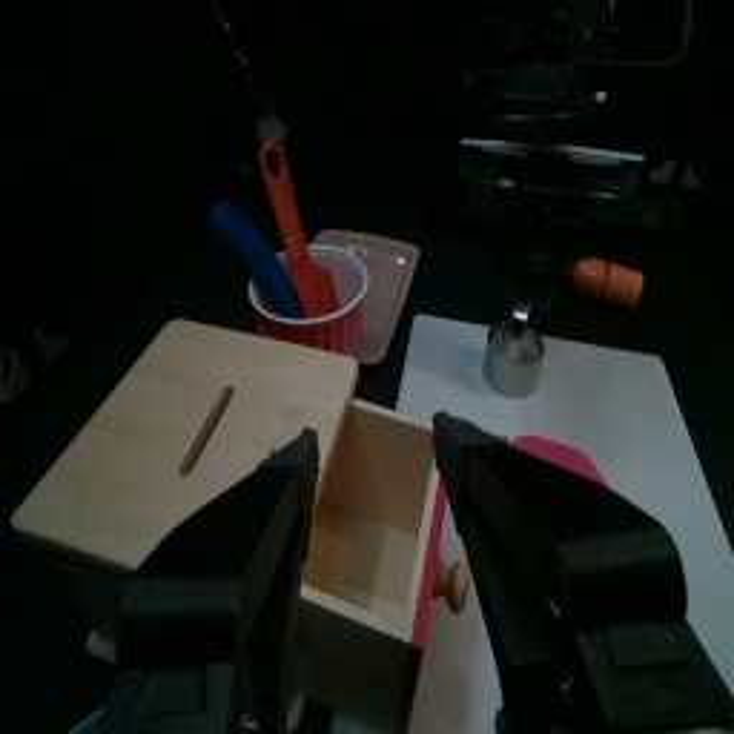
### What's the depth to the spot at pixel (454,402)? Round it.
Roughly 39 cm.

### is the spot at pixel (296,577) closer than 6 cm to the camera
(yes/no)
No.

### In terms of distance to the camera, which is greater: the spot at pixel (695,402) or the spot at pixel (422,491)?
The spot at pixel (695,402).

